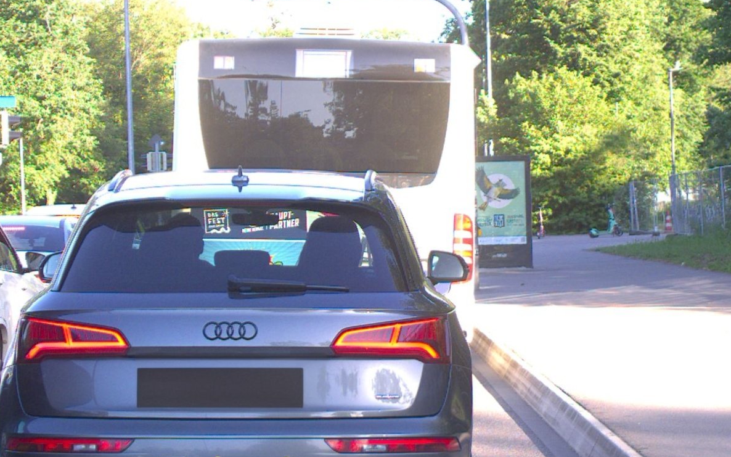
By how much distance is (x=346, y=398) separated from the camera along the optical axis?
773cm

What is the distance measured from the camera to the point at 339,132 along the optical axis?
1719cm

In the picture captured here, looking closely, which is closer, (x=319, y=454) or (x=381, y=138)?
(x=319, y=454)

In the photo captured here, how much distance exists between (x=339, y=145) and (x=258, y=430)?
379 inches

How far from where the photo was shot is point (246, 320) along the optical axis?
7.74m

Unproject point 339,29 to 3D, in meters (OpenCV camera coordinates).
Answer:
(-0.22, -1.65, 17.63)

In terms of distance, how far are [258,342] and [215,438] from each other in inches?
15.1

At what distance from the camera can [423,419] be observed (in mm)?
7679

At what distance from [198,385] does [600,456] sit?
211 inches

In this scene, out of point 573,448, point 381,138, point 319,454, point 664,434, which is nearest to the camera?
point 319,454

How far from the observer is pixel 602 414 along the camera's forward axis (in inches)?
536

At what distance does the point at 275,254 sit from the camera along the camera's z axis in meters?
7.74

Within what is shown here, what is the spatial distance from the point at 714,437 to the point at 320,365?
488 cm

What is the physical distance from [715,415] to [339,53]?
536 cm

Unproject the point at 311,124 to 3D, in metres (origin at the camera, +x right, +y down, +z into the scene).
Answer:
(-0.44, -0.84, 17.23)

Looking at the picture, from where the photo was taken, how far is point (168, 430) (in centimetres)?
763

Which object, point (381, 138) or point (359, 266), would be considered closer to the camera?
point (359, 266)

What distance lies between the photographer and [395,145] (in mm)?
17182

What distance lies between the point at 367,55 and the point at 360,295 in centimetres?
955

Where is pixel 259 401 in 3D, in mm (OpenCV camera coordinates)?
(-389, 630, 7714)

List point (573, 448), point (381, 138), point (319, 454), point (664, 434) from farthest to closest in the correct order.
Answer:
point (381, 138)
point (573, 448)
point (664, 434)
point (319, 454)

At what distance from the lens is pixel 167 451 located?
7.62 m

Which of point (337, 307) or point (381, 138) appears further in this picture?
point (381, 138)
